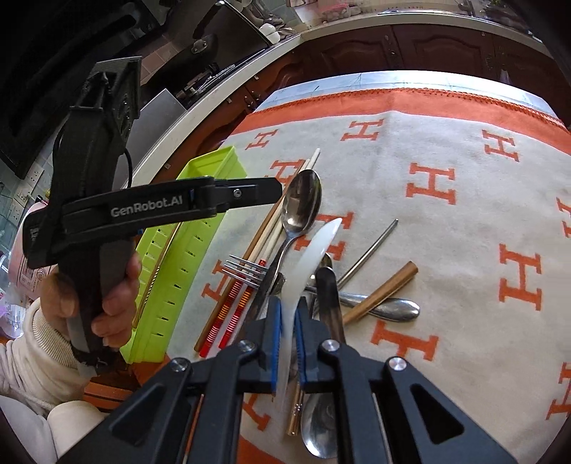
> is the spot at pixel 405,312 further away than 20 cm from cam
No.
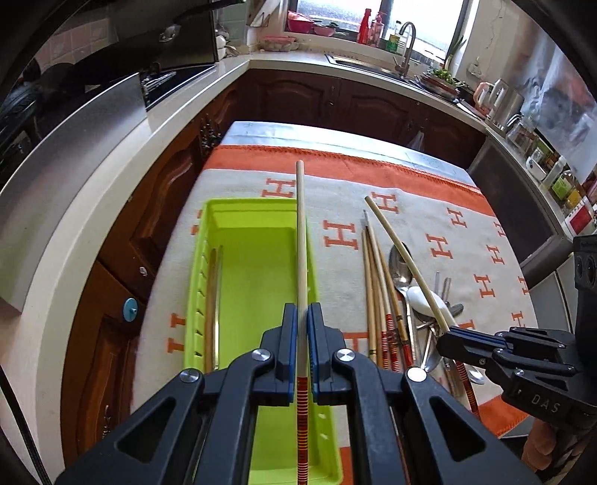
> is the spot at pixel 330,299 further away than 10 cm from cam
Yes.
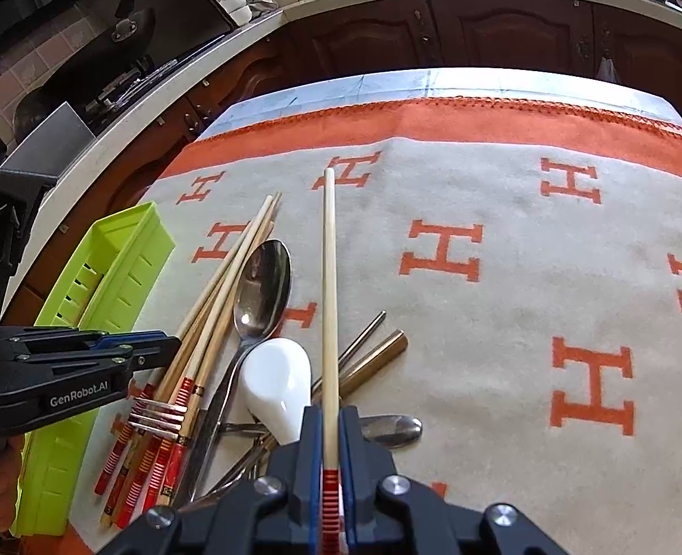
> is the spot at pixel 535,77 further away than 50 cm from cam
No.
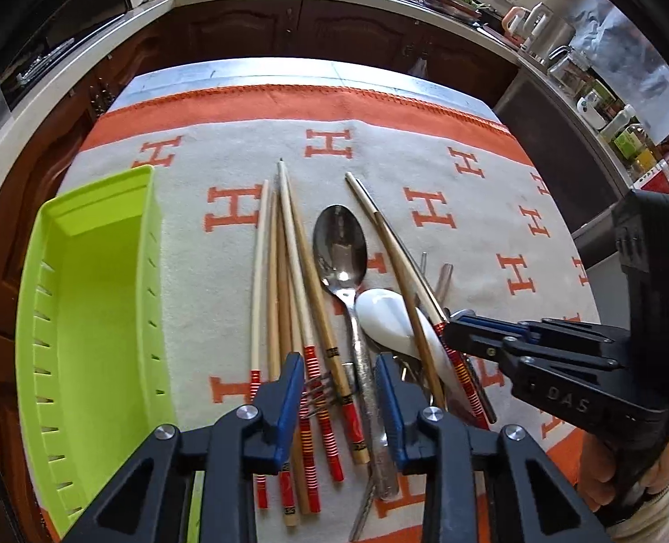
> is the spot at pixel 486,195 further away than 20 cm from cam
Yes.
